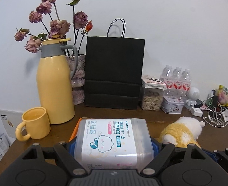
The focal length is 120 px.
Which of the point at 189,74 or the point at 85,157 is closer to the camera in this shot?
the point at 85,157

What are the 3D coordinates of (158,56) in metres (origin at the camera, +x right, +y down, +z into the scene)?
(0.234, -0.197, 0.579)

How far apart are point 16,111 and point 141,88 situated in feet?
3.142

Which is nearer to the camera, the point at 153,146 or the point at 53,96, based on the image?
the point at 153,146

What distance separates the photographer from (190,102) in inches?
23.79

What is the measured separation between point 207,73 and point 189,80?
188 mm

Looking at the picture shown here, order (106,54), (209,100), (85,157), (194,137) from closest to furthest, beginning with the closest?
(85,157) < (194,137) < (106,54) < (209,100)

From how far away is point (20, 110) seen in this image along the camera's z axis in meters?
0.712

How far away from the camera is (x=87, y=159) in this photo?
0.095 meters

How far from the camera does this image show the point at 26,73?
24.40 inches

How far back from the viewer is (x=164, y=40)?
1.794 feet

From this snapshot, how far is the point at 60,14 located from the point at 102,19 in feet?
0.793

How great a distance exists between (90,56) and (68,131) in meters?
0.319

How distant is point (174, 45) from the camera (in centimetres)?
55.2

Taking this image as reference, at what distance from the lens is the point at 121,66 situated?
19.68 inches

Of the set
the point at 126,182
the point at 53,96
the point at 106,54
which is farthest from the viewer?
the point at 106,54

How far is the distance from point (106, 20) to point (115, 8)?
3.38 inches

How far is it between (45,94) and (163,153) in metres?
0.400

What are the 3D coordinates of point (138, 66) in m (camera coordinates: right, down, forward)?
(0.102, -0.115, 0.490)

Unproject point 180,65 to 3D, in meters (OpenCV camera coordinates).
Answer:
(0.373, -0.166, 0.585)

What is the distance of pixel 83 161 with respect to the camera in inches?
3.70

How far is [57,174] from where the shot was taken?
48 millimetres

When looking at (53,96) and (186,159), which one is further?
(53,96)
